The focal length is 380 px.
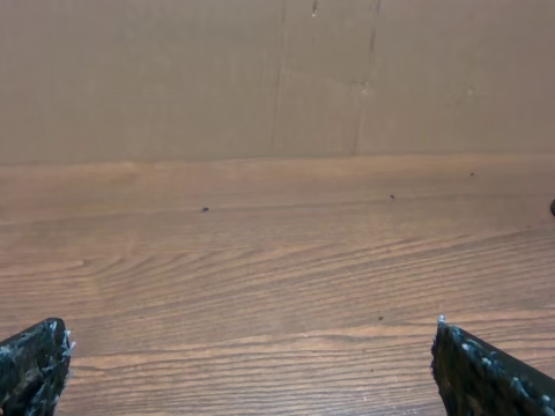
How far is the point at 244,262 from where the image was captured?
15.34 inches

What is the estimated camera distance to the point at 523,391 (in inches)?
2.63

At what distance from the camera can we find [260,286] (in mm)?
362

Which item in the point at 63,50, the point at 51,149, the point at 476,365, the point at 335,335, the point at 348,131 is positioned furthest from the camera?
the point at 348,131

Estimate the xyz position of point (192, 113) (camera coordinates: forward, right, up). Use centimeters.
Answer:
(58.1, -13.3, 14.7)

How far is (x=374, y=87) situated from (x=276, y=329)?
1.505ft

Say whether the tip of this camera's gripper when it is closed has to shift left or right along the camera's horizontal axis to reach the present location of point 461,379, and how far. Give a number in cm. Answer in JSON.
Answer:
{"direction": "right", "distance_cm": 4.7}

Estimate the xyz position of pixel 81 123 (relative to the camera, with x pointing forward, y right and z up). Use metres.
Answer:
(0.550, -0.296, 0.128)

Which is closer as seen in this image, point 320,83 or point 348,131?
point 320,83

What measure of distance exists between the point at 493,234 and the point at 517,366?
0.460 meters

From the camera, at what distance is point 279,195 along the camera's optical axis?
521 mm

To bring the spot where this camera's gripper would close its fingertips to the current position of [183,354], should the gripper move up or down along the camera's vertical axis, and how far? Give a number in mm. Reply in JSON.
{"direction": "down", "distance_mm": 80}

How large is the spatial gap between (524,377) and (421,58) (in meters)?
0.642

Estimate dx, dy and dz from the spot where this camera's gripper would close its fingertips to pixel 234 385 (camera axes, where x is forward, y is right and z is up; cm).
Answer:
(17.4, -2.6, -9.4)

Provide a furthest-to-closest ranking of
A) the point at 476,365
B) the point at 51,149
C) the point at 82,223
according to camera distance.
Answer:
the point at 51,149 > the point at 82,223 > the point at 476,365

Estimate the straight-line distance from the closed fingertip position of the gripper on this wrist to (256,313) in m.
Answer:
0.243

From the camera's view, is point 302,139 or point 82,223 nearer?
point 82,223

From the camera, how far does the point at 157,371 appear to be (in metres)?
0.273

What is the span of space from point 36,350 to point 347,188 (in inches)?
19.77

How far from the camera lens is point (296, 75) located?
58.9cm

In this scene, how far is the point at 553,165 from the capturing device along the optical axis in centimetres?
68.7

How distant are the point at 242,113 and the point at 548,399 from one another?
57.5cm

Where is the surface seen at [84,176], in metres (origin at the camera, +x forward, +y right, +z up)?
(0.534, -0.282, 0.047)

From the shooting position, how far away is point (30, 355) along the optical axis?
75 mm

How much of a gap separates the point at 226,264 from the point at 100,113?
336 mm

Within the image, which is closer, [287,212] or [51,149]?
[287,212]

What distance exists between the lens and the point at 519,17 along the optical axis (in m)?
0.622
